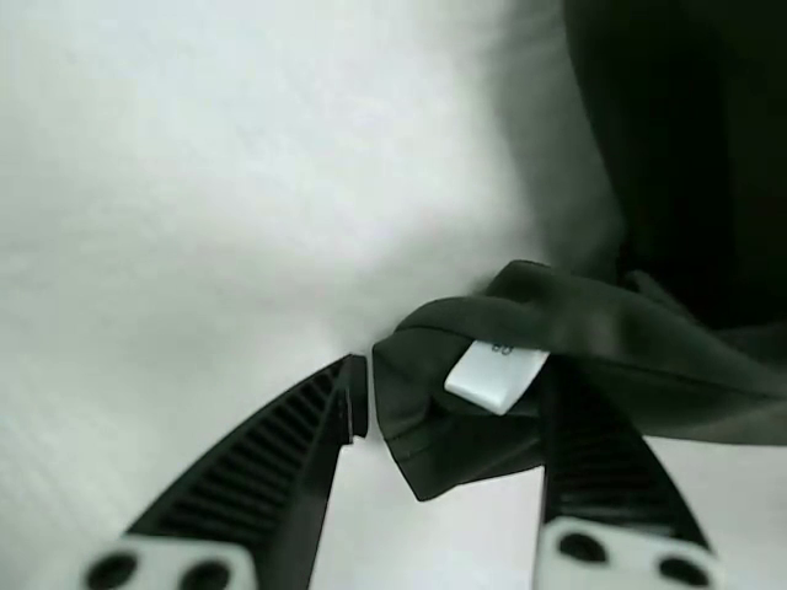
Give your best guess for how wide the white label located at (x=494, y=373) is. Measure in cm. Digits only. 1.5
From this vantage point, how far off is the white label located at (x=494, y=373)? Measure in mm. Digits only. 116
